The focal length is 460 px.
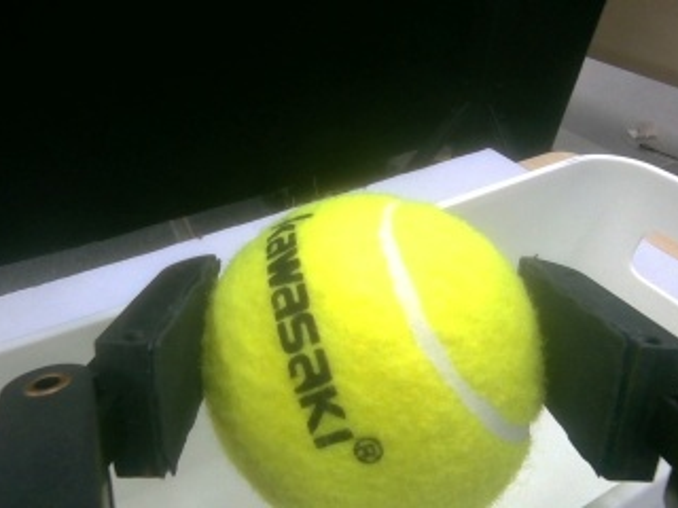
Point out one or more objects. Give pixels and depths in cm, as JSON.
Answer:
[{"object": "white bin", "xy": [617, 212], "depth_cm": 19.3}, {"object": "yellow tennis ball", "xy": [373, 354], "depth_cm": 6.0}]

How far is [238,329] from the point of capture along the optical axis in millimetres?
68

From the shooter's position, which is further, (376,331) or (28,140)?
(28,140)

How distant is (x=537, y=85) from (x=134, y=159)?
38.96 inches

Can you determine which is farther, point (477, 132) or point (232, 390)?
point (477, 132)

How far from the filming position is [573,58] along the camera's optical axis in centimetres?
111.5

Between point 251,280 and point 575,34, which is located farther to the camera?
point 575,34

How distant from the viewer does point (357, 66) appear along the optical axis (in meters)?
0.98

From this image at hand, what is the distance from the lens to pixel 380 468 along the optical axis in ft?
0.20

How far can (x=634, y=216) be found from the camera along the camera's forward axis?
0.619 feet

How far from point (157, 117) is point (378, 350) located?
869 mm

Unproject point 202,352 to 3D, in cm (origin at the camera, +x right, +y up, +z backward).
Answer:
(-2.3, -1.7, -7.6)

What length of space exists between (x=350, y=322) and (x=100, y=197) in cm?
92.1

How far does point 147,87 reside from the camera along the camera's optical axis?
77.7 cm

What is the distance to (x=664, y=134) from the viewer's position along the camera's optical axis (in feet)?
6.17

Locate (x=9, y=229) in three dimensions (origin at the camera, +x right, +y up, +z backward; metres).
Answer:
(-0.595, 0.044, -0.804)

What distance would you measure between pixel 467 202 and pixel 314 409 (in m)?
0.12

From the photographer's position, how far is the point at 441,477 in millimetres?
63
